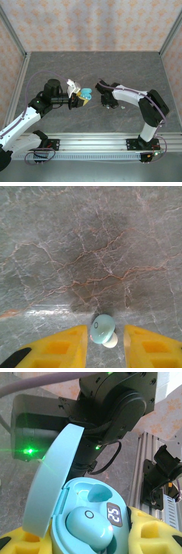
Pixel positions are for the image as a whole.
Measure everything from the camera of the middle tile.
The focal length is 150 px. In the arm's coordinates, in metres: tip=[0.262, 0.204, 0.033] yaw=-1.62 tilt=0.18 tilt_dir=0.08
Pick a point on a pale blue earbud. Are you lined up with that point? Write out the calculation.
Pale blue earbud: pixel (103, 329)
Where the gripper would land: (106, 324)
Error right in the picture ≈ -0.002 m
Error up in the picture ≈ -0.003 m
Picture right, in the arm's axes = (cos(yaw), sin(yaw)) = (cos(-1.62), sin(-1.62)) = (-0.049, -0.999)
Picture up, in the arm's axes = (-sin(yaw), cos(yaw)) = (0.999, -0.049)
Move = error right × picture right + error up × picture up = -0.002 × (-0.049, -0.999) + (-0.003) × (0.999, -0.049) = (-0.003, 0.002) m
New position = tip + move = (0.262, 0.204) + (-0.003, 0.002) = (0.259, 0.206) m
Length of the move = √((-0.003)² + 0.002²) = 0.004 m
Lined up (within 0.02 m)? 0.004 < 0.02, so yes
